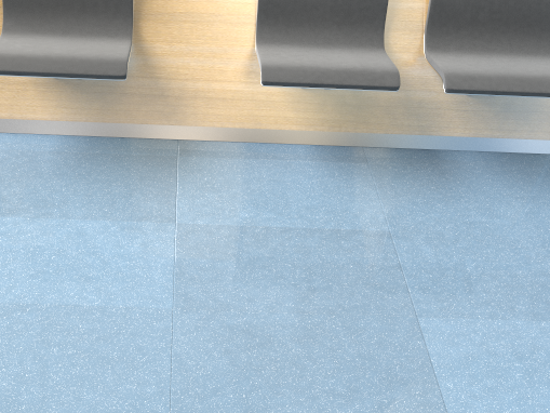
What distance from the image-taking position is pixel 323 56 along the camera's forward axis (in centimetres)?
361

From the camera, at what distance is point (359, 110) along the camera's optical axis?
3866mm

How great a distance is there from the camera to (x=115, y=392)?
2498mm

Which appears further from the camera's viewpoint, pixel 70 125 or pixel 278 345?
pixel 70 125

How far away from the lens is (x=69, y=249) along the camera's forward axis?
3072 mm

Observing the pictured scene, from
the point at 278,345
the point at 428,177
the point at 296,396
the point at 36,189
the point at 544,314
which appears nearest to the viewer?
the point at 296,396

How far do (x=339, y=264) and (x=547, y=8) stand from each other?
1408mm

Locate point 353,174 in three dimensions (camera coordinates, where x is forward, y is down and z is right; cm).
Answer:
(368, -12, 30)

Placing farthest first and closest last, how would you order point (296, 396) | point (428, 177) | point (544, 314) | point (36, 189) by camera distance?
point (428, 177)
point (36, 189)
point (544, 314)
point (296, 396)

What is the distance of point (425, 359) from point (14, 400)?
1.15 m

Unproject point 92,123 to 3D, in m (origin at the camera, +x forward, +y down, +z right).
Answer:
(3.77, -0.33, -0.72)

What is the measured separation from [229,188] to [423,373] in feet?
3.72

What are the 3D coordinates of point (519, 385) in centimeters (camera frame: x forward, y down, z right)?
(269, 50, 68)

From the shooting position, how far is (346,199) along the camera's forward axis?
3.51 metres

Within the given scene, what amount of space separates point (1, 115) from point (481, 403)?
2.17m

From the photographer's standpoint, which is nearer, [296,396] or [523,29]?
[296,396]

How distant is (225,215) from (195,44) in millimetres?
789

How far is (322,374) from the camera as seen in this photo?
265 cm

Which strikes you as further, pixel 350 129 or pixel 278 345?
pixel 350 129

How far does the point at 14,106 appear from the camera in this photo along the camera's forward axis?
3.73 metres

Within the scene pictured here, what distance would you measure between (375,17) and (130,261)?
1.42 m

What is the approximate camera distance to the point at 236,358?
105 inches

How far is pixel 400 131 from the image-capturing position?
390cm
